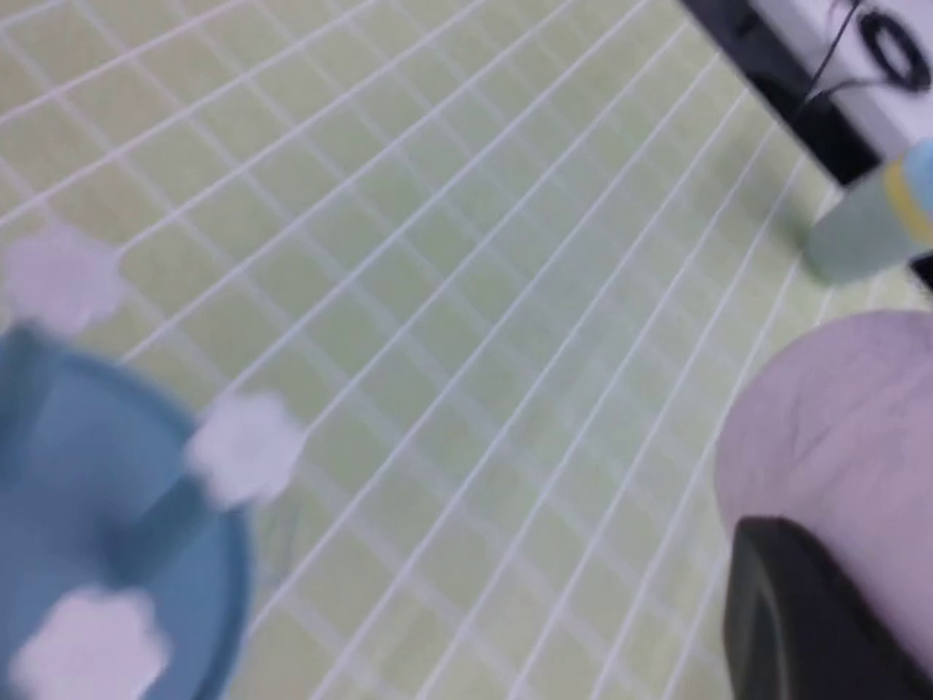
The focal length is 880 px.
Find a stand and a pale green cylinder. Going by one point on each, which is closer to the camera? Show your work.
Stand: pixel (86, 554), depth ≈ 31.0 cm
Pale green cylinder: pixel (859, 226), depth ≈ 64.7 cm
Comparison: 31.0 < 64.7
Closer: stand
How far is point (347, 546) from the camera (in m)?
0.370
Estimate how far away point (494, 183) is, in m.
0.530
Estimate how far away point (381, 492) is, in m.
0.391
